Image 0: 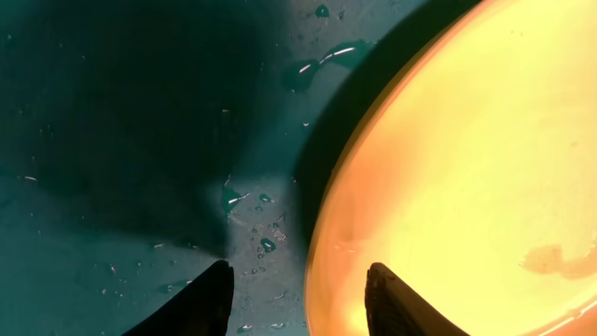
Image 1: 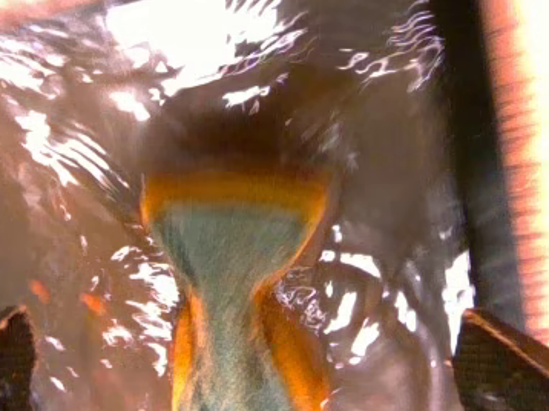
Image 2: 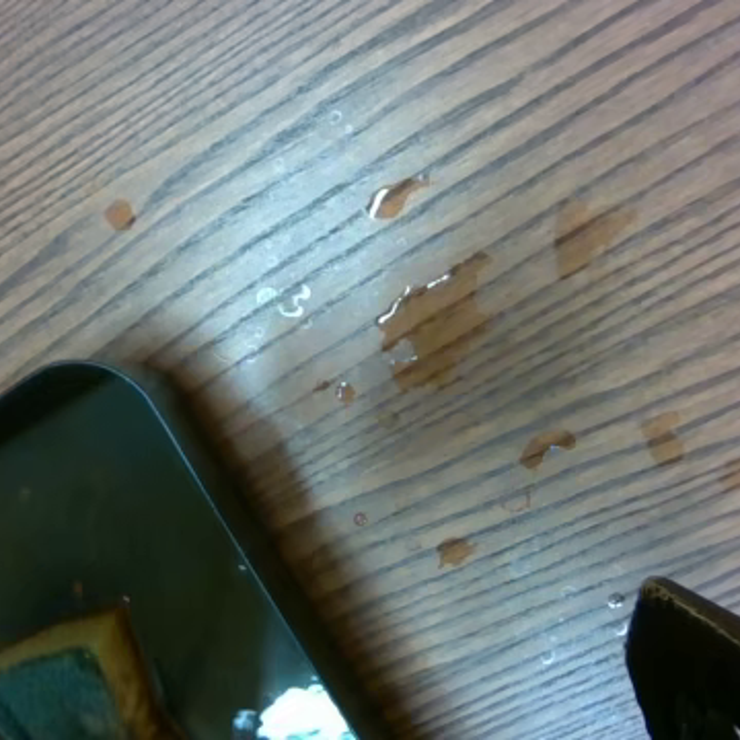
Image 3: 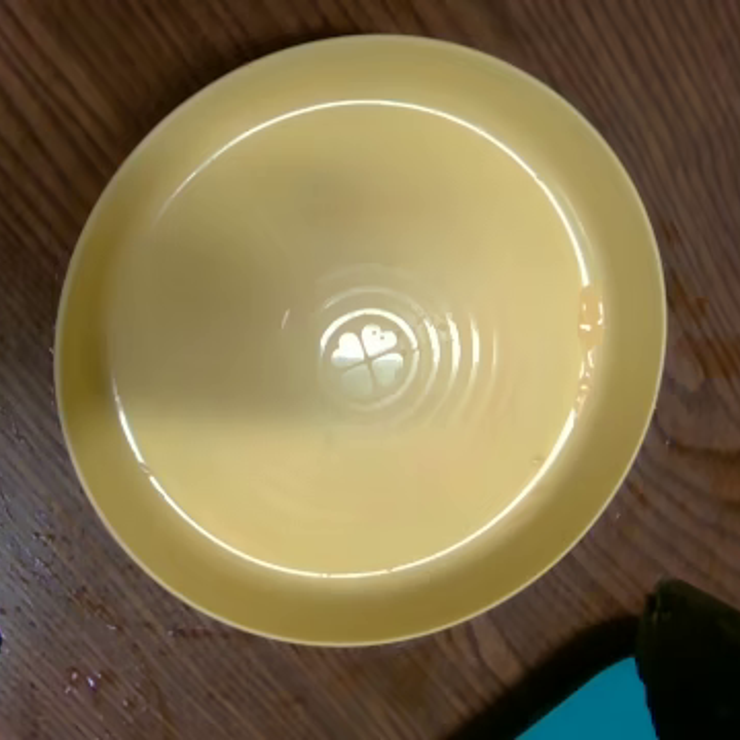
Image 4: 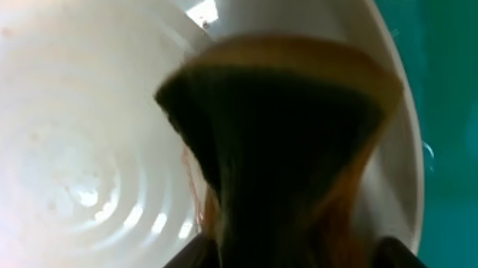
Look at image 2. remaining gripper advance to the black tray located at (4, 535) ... 12 centimeters
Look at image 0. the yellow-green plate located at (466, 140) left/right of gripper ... right
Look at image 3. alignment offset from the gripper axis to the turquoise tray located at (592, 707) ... right 12 centimeters, down 18 centimeters
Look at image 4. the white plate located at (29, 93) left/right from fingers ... left 7 centimeters
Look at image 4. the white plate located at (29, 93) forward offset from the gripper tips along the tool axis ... 4 centimeters
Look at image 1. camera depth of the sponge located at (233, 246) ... 14 centimeters
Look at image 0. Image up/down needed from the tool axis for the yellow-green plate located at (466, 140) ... up
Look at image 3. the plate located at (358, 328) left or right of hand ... right
